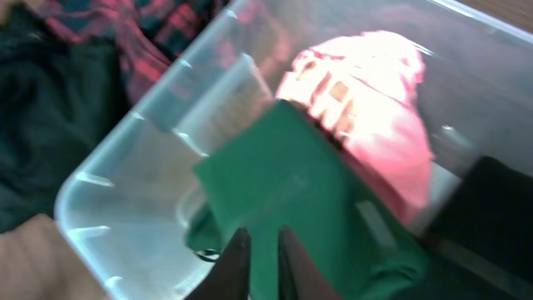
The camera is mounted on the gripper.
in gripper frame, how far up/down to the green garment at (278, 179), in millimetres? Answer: The up/down offset of the green garment at (278, 179) from the tool axis, in the gripper's own frame, is 39 mm down.
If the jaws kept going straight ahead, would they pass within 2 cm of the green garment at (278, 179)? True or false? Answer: false
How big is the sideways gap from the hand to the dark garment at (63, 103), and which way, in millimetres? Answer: 227 mm left to line up with the dark garment at (63, 103).
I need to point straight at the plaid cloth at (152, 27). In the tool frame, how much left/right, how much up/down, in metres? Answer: To center the plaid cloth at (152, 27) on the tool axis, the gripper moves 0.127 m left and 0.069 m up.
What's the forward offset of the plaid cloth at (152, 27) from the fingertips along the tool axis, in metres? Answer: The plaid cloth at (152, 27) is 0.258 m ahead.
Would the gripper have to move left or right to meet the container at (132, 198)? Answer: The answer is left.
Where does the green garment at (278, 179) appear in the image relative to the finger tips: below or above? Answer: The green garment at (278, 179) appears above the finger tips in the image.
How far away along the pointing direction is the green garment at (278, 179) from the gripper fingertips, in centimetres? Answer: That'd be 11.1 cm.
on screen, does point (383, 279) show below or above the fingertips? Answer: In the picture, point (383, 279) is below the fingertips.
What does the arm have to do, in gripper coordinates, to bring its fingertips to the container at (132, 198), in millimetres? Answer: In the tool frame, the offset from the fingertips to the container at (132, 198) is 108 mm left, 56 mm down and 109 mm forward.
